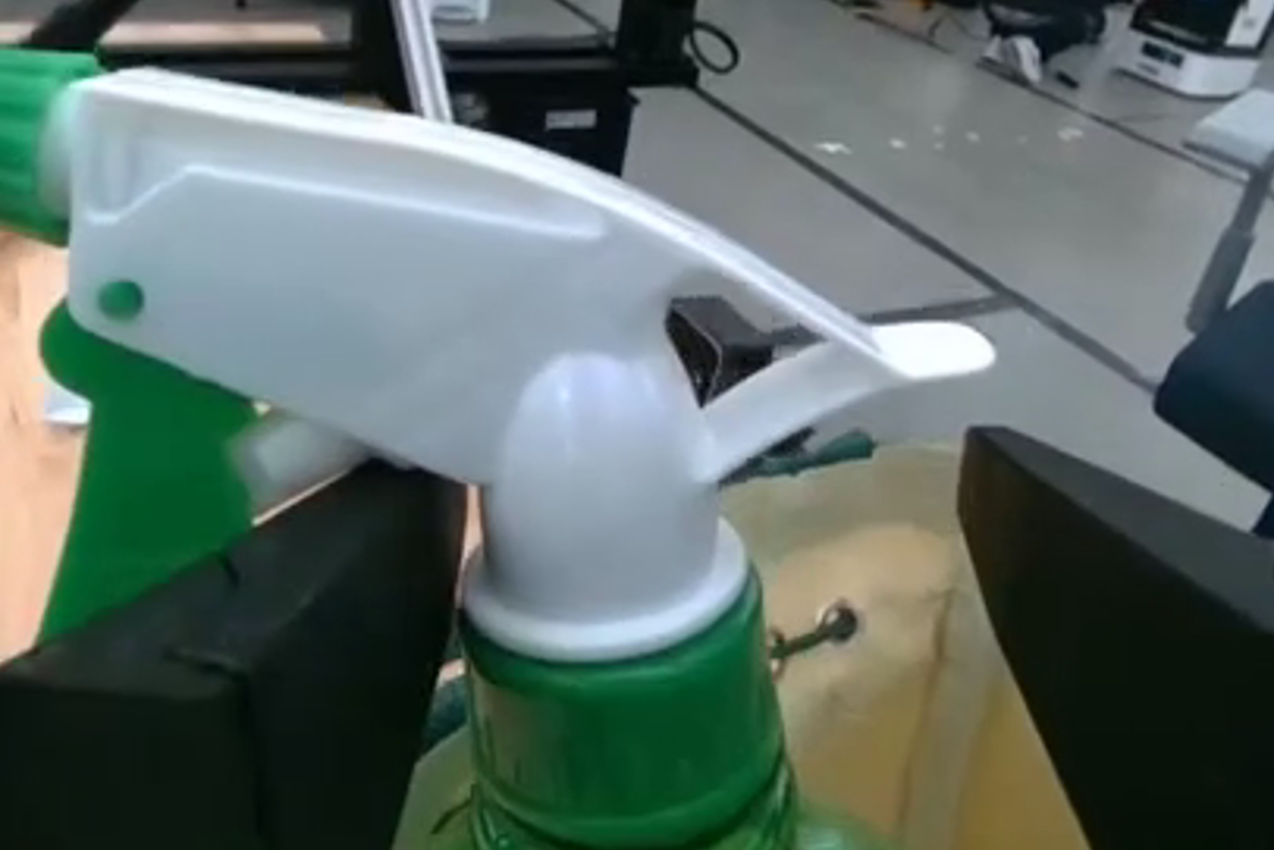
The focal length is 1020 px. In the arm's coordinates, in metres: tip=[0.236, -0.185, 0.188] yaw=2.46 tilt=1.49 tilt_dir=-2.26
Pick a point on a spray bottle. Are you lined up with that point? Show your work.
Spray bottle: at (531, 484)
Going straight down, the gripper lands at: (723, 481)
Offset right in the picture ≈ -0.020 m
Offset up in the picture ≈ -0.015 m
Picture right, in the arm's axes = (cos(yaw), sin(yaw)) = (cos(2.46), sin(2.46)) = (-0.777, 0.630)
Picture up, in the arm's axes = (-sin(yaw), cos(yaw)) = (-0.630, -0.777)
Move = offset right × picture right + offset up × picture up = -0.020 × (-0.777, 0.630) + (-0.015) × (-0.630, -0.777) = (0.025, -0.001) m
New position = tip + move = (0.236, -0.185) + (0.025, -0.001) = (0.261, -0.186) m
Length of the move = √(0.025² + (-0.001)²) = 0.025 m
Lined up (within 0.02 m)? 0.025 ≥ 0.02, so no
